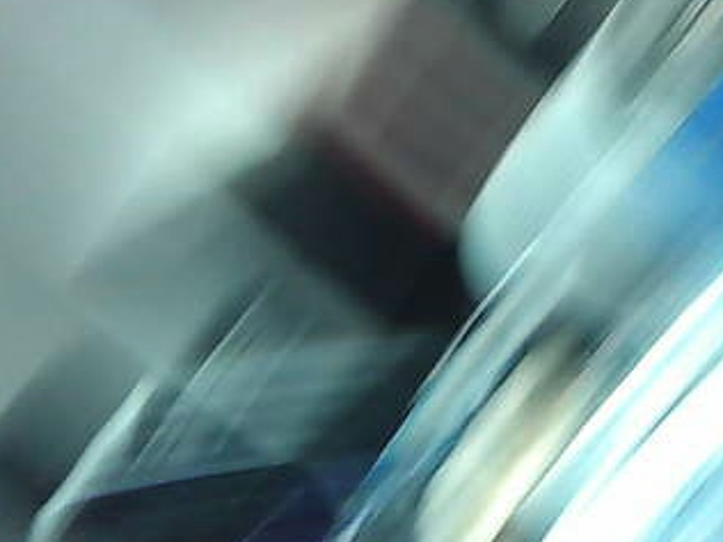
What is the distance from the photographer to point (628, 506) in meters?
0.686

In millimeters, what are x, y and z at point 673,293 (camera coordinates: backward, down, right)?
(-791, 17, 243)

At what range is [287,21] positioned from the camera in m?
3.202

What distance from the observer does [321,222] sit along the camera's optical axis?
1232 millimetres

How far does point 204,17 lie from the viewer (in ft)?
10.515

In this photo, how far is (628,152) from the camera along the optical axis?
0.963 meters

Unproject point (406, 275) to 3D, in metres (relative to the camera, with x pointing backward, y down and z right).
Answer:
(-1.239, 0.005, 0.053)

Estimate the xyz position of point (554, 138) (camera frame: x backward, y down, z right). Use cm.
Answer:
(-97.2, -12.5, 18.1)

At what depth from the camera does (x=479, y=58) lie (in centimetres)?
164.2

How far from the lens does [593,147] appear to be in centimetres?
96.9

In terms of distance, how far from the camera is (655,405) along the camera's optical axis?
0.761 metres

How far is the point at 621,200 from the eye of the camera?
93.6 cm
